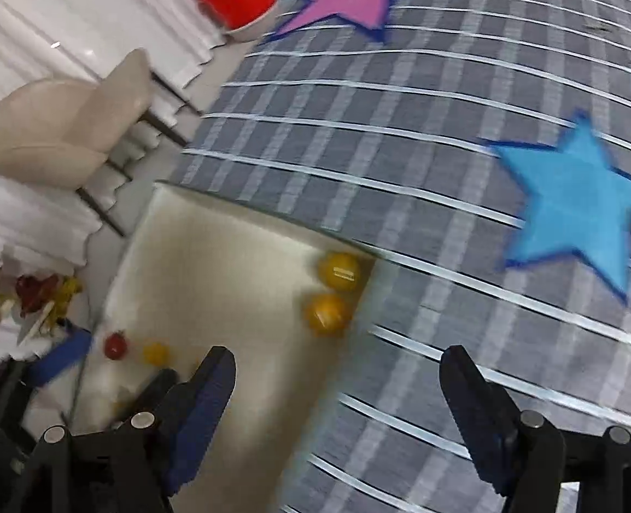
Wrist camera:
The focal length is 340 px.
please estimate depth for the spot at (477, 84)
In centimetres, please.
About 20.6 centimetres.

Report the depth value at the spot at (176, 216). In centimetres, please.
About 28.2 centimetres.

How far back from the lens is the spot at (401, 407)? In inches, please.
About 6.5 inches.

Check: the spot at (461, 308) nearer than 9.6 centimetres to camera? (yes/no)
No.

